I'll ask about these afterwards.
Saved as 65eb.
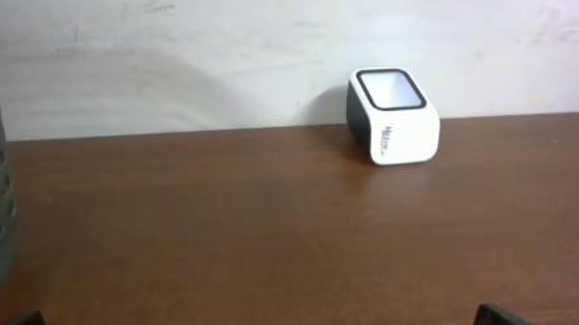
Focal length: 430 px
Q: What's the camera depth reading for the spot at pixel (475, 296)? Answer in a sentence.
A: It's roughly 0.346 m from the lens.
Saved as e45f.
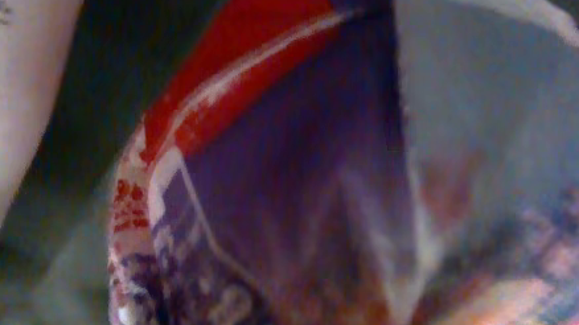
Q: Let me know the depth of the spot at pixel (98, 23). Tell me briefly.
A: 0.067 m or so.
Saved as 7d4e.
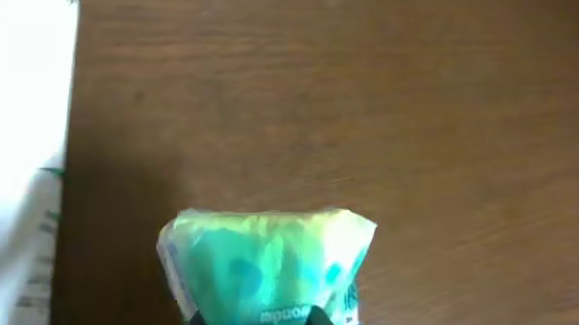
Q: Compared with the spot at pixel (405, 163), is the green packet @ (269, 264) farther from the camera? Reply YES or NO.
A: NO
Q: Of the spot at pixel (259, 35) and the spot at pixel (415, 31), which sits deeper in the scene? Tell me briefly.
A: Looks like the spot at pixel (415, 31).
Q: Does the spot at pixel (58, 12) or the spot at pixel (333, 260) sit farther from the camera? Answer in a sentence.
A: My answer is the spot at pixel (58, 12).
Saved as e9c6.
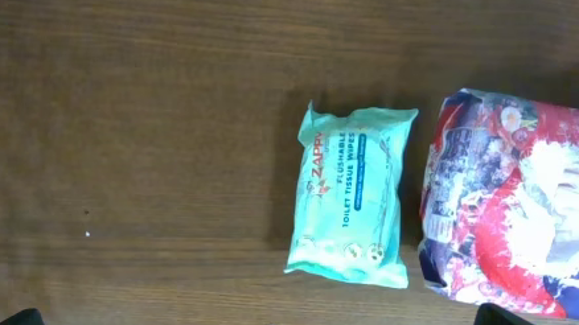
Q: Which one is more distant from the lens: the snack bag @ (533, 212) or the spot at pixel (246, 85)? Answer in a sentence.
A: My answer is the spot at pixel (246, 85).
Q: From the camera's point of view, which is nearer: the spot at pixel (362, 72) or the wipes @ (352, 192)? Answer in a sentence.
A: That's the wipes @ (352, 192).
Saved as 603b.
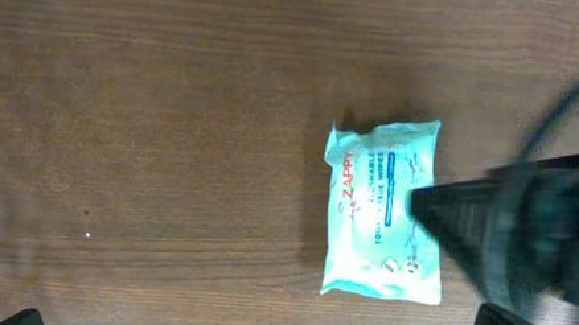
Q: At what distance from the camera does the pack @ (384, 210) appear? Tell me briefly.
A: 0.283 m from the camera.
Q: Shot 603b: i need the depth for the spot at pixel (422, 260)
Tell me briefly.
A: Roughly 0.285 m.
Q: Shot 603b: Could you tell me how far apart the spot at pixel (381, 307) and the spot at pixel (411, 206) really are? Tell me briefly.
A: Around 0.121 m.
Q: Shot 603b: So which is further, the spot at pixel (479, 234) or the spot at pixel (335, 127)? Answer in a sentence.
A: The spot at pixel (335, 127) lies farther out.
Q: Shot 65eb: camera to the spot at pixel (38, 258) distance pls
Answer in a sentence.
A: It's roughly 0.363 m from the lens.
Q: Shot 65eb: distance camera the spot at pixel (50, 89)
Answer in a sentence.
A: I'd say 0.563 m.
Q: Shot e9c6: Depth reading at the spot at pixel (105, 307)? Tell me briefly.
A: Roughly 0.306 m from the viewpoint.
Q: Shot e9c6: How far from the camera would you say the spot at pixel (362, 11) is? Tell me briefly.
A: Somewhere near 0.324 m.
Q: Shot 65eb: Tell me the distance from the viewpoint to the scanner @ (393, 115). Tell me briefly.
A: Estimated at 0.520 m.
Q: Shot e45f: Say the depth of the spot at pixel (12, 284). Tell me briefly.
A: Estimated at 0.085 m.
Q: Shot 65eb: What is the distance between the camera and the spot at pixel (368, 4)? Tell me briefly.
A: 0.589 m, roughly.
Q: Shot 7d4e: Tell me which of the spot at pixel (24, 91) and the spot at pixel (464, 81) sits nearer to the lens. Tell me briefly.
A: Closer: the spot at pixel (24, 91)
